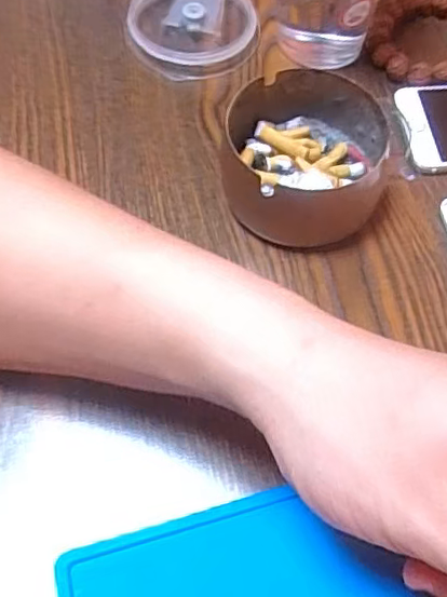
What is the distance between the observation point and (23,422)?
302 mm

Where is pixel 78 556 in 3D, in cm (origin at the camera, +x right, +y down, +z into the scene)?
(-5.8, 10.4, 27.2)

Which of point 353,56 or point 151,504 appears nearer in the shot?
point 151,504

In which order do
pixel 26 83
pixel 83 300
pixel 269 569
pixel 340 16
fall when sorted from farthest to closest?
1. pixel 26 83
2. pixel 340 16
3. pixel 269 569
4. pixel 83 300

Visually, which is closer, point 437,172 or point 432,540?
point 432,540

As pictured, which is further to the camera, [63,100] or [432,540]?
[63,100]

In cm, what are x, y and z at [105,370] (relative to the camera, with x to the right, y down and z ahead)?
(-4.4, 2.7, 25.3)

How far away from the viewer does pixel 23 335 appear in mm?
255

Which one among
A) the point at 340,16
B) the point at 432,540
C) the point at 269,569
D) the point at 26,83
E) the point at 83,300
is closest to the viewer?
the point at 432,540

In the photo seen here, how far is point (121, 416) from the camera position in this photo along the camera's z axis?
305 millimetres

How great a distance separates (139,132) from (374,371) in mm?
246

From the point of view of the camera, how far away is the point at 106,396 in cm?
30.9

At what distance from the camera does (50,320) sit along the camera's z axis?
0.245m

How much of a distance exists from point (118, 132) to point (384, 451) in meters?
0.272

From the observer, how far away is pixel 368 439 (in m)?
0.178

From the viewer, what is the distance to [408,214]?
0.352m

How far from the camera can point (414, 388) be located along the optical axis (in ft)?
0.593

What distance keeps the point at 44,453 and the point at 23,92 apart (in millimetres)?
225

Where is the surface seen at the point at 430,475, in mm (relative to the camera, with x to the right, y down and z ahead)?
(56, 48, 172)

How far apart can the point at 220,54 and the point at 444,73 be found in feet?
0.462

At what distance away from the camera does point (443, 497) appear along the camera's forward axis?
170 millimetres

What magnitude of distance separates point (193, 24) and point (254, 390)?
297 millimetres

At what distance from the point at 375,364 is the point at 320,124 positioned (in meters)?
0.218
